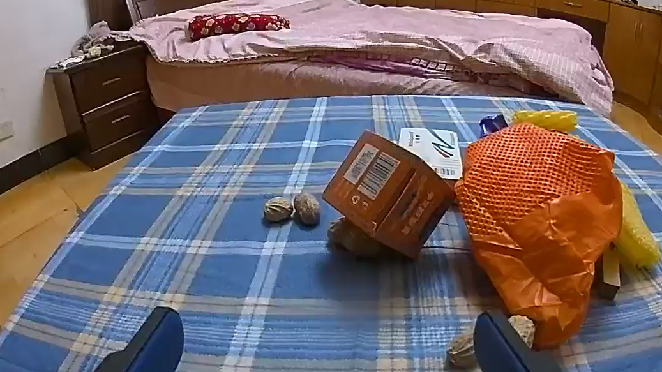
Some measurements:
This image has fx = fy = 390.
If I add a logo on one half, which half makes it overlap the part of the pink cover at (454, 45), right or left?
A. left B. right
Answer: B.
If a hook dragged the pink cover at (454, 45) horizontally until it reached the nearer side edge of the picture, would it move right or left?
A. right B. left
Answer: A.
